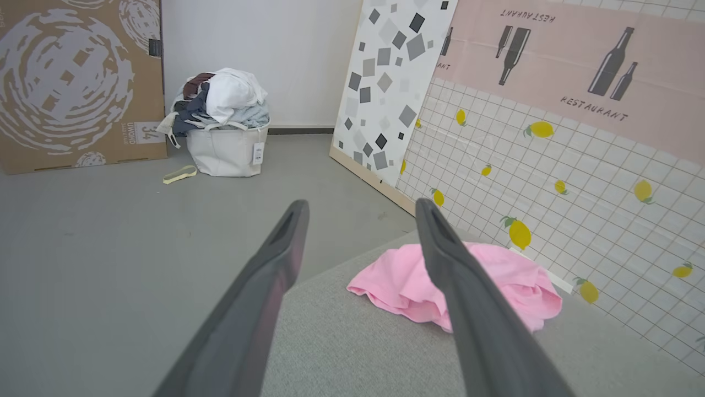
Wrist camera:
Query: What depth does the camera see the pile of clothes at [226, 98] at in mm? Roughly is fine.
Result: Maybe 1074mm.
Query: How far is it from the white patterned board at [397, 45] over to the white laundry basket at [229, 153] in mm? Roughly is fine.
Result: 902mm
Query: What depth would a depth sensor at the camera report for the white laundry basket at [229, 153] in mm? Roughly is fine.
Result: Somewhere near 1204mm.
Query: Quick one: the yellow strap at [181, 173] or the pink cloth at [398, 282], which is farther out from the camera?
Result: The yellow strap sits farther back.
